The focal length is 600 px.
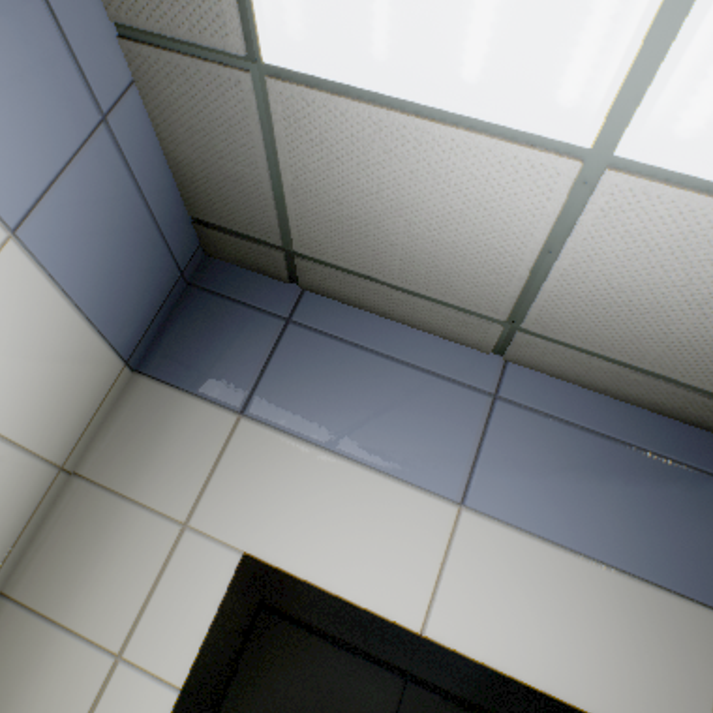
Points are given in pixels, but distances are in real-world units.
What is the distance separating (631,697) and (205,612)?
154cm

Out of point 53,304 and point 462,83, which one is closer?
point 462,83

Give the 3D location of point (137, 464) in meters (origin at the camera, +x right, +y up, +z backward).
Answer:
(-0.94, -0.45, -2.56)

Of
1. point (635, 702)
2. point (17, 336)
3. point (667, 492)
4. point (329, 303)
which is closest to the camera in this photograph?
point (17, 336)

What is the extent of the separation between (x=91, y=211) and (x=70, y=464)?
111 centimetres

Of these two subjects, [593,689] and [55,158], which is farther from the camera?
[593,689]

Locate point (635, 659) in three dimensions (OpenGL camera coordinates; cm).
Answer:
(99, -106, -230)

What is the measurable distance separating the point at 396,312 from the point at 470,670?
1.41 metres

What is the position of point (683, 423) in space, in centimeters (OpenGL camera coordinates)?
(137, -26, -264)

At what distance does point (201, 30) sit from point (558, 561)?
7.38 feet

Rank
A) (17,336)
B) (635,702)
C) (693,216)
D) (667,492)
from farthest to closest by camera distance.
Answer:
(667,492), (635,702), (17,336), (693,216)

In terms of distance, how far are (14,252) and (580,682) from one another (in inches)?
94.0

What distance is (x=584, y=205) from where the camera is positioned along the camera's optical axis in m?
1.74

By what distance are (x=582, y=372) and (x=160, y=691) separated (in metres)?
2.04

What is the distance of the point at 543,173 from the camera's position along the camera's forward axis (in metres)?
1.67

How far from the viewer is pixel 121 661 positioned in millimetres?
2276

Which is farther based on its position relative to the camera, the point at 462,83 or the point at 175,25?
the point at 175,25

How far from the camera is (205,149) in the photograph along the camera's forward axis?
2.16 meters

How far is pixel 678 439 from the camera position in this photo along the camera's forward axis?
8.58 feet

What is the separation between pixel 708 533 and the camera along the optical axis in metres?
2.47

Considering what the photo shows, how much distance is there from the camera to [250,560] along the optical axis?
7.82ft

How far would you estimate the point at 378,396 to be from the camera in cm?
268

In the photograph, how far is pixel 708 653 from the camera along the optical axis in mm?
2313
